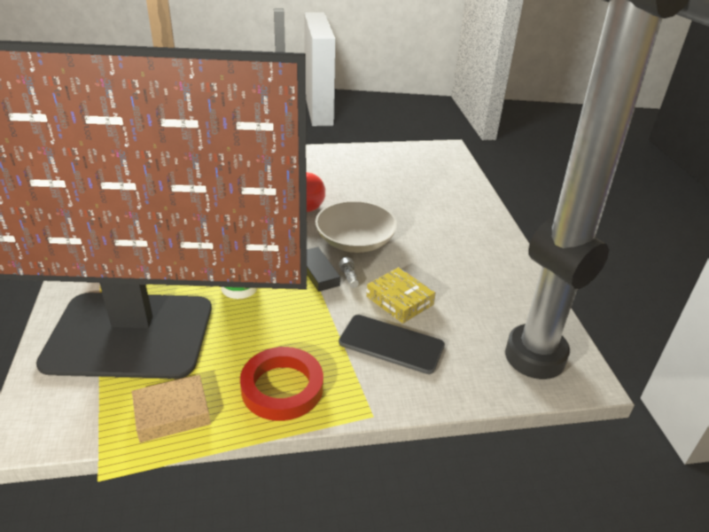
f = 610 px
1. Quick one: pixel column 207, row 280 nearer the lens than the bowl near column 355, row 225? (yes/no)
Yes
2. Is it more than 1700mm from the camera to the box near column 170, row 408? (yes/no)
No
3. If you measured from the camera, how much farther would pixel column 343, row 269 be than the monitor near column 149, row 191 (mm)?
287mm
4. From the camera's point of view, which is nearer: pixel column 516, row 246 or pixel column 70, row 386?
Pixel column 70, row 386
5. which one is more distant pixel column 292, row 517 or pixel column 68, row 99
Pixel column 292, row 517
